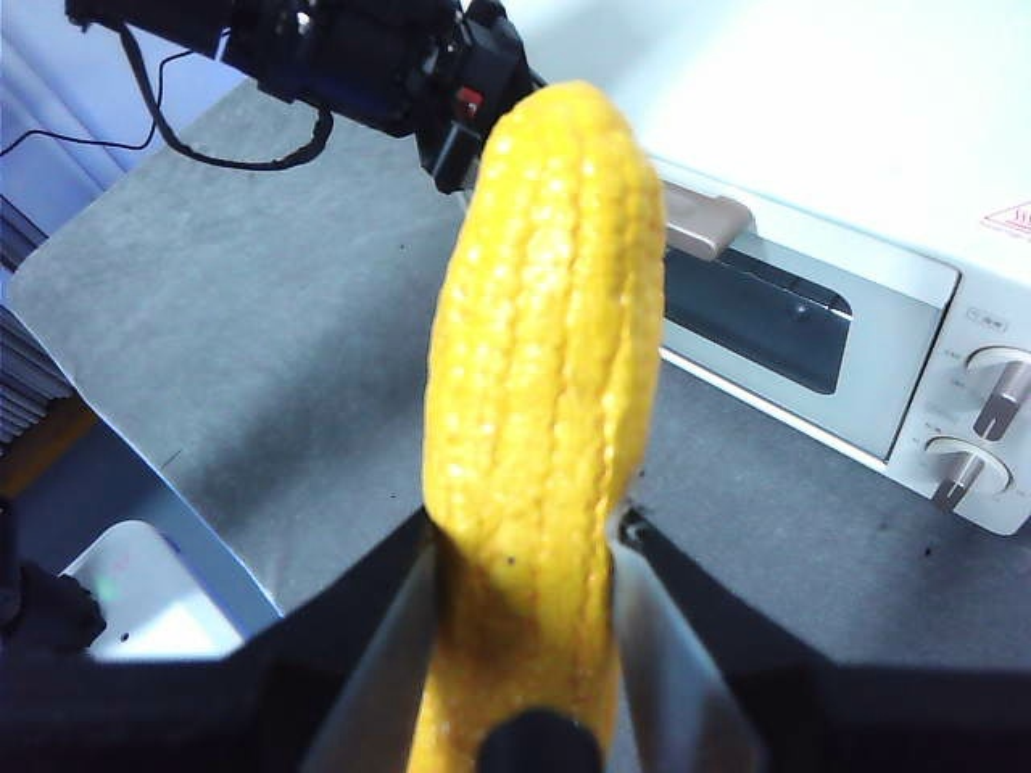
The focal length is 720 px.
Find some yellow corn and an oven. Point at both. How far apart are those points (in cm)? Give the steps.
Yellow corn: pixel (548, 322), depth: about 10.8 cm
Oven: pixel (838, 145), depth: about 28.8 cm
Gap in the image plane: about 14.6 cm
Depth gap = 28.8 - 10.8 = 18.0 cm
Total distance = sqrt(gap in the image plane^2 + depth gap^2) = sqrt(14.6^2 + 18.0^2) = 23.2 cm
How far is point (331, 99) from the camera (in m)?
0.34
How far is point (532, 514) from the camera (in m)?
0.11
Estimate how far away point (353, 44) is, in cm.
32.1
